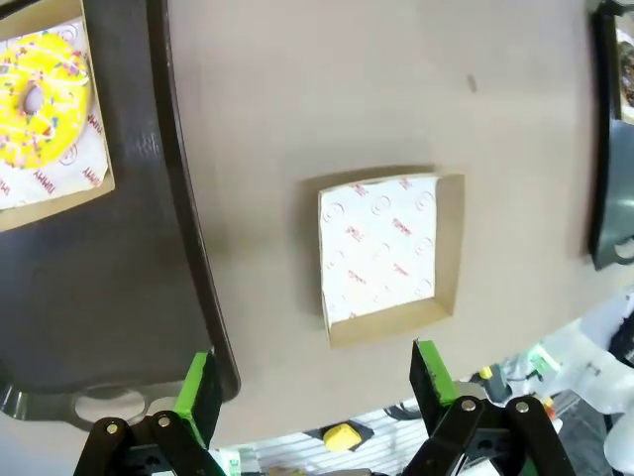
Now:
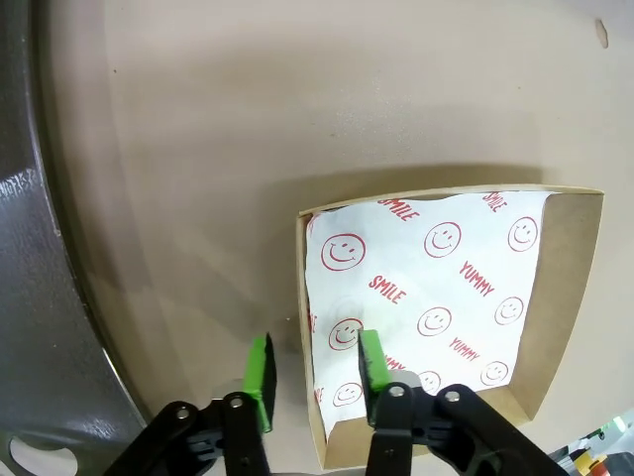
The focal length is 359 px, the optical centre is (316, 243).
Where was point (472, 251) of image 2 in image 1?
[397, 211]
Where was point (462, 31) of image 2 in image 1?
[387, 100]
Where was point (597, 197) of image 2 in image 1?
[461, 177]
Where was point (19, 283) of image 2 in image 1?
[132, 246]
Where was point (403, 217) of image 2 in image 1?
[360, 194]
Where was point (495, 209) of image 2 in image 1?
[406, 188]
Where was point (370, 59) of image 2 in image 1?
[344, 118]
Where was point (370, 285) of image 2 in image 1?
[346, 231]
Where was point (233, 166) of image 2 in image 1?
[279, 171]
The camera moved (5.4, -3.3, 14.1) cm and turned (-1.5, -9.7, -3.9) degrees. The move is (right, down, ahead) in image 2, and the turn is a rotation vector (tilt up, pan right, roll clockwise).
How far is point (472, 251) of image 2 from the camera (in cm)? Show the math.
Match in image 1: (397, 211)
Lens distortion: too large to triangulate
Depth: about 15.6 cm
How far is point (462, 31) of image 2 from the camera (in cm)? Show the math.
Match in image 1: (387, 100)
Lens distortion: too large to triangulate
Depth: about 11.9 cm
